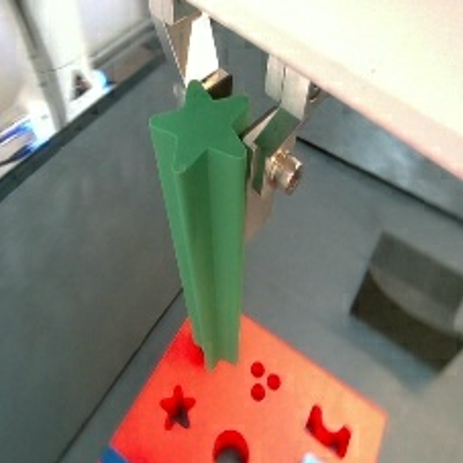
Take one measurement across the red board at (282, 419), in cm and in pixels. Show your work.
Physical span ≈ 27.2 cm
Edges: (125, 419), (384, 419)
Span in pixels = 384 - 125 = 259 px
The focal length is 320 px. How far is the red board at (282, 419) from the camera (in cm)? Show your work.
Depth = focal length × physical span / span in pixels = 320 × 27.2 / 259 = 33.6 cm
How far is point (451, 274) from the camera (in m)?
0.429
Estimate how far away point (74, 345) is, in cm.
38.2
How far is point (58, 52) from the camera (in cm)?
49.1
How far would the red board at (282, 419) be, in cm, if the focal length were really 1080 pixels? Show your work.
Depth = focal length × physical span / span in pixels = 1080 × 27.2 / 259 = 113.4 cm
